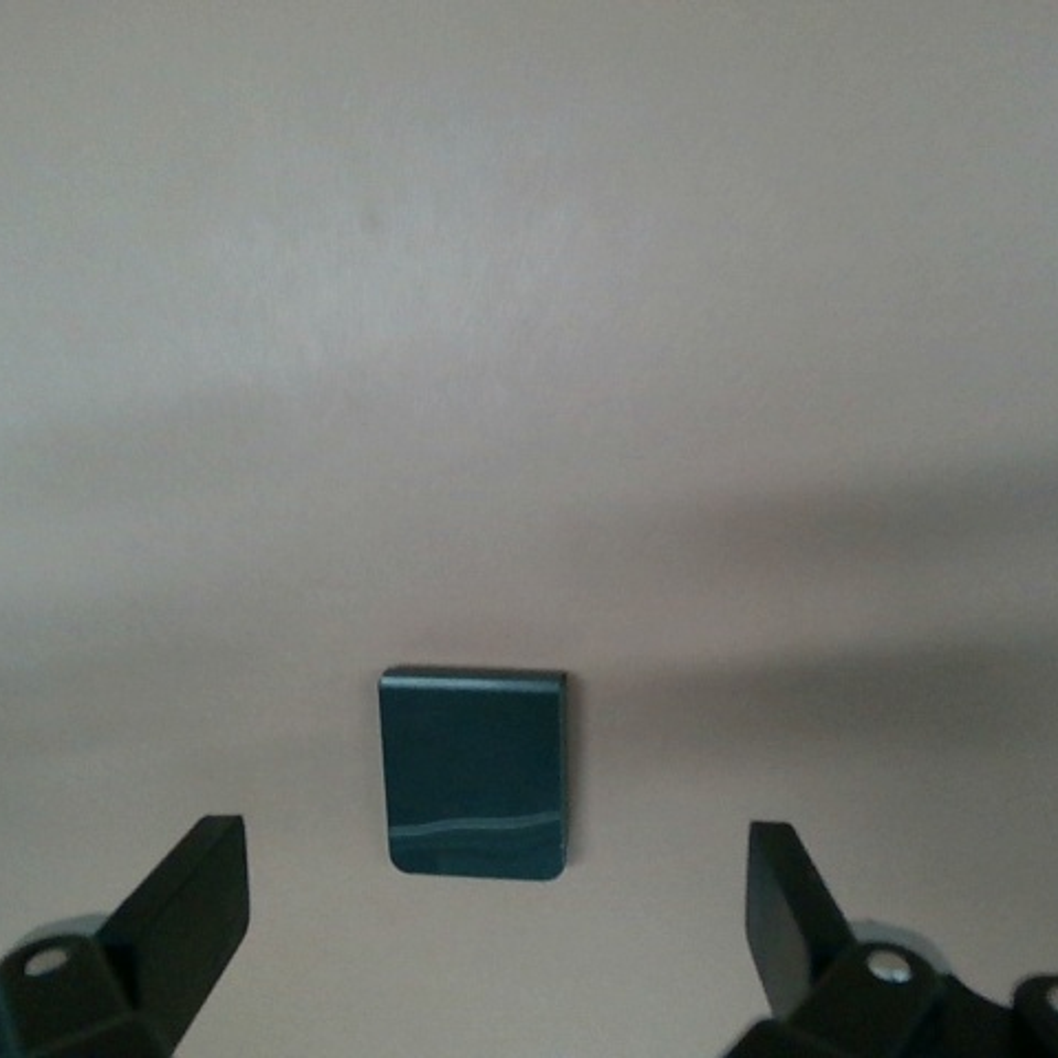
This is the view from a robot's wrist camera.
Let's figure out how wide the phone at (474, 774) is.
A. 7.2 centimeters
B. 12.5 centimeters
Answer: A
